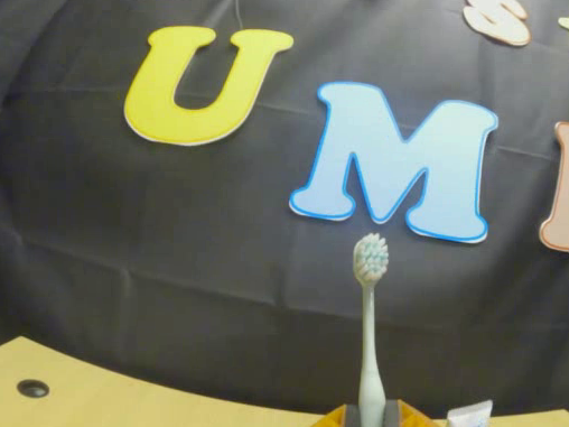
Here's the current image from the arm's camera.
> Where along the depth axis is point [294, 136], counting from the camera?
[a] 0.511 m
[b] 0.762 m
[b] 0.762 m
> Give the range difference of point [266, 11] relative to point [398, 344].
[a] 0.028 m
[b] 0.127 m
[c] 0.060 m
[b] 0.127 m
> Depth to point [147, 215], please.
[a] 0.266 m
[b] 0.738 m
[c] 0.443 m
[b] 0.738 m
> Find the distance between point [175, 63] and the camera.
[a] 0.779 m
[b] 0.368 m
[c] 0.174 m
[a] 0.779 m
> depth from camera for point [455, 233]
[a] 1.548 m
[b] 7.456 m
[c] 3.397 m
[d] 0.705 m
[d] 0.705 m
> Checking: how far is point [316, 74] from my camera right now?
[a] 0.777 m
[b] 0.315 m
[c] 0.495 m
[a] 0.777 m
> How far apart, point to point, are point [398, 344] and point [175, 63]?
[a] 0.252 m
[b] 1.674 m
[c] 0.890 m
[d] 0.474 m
[c] 0.890 m
